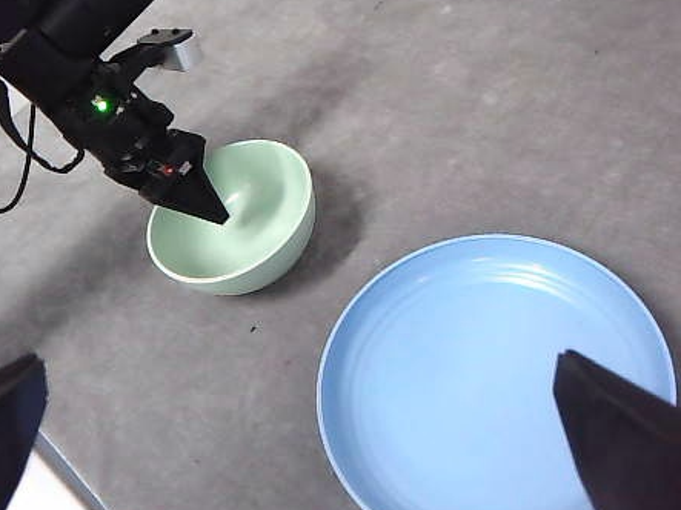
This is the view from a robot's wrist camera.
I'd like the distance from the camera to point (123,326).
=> about 546 mm
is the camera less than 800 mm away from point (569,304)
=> yep
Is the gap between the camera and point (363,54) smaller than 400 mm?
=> nope
